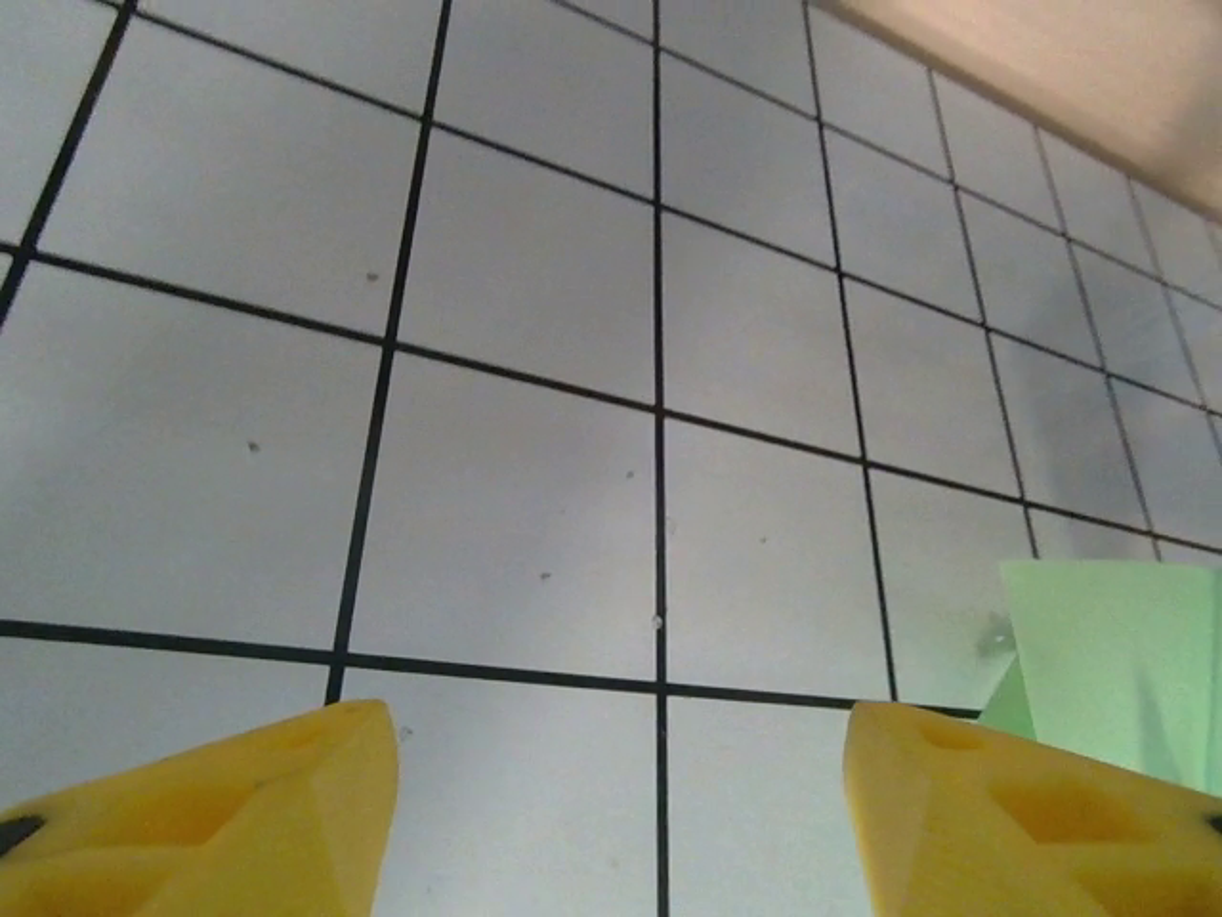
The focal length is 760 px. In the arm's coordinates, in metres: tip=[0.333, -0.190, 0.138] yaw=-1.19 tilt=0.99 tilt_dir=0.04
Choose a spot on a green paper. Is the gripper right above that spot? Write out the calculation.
Green paper: at (1119, 660)
Spot straight below the gripper: (390, 780)
Gap right in the image ≈ 0.233 m
Gap up in the image ≈ 0.040 m
Image right, in the arm's axes = (cos(yaw), sin(yaw)) = (cos(-1.19), sin(-1.19)) = (0.372, -0.928)
Image up, in the arm's axes = (-sin(yaw), cos(yaw)) = (0.928, 0.372)
Move = gap right × image right + gap up × image up = 0.233 × (0.372, -0.928) + 0.040 × (0.928, 0.372) = (0.124, -0.201) m
New position = tip + move = (0.333, -0.190) + (0.124, -0.201) = (0.457, -0.391) m
Distance to move = √(0.124² + (-0.201)²) = 0.236 m
Lined up (within 0.02 m)? 0.236 ≥ 0.02, so no
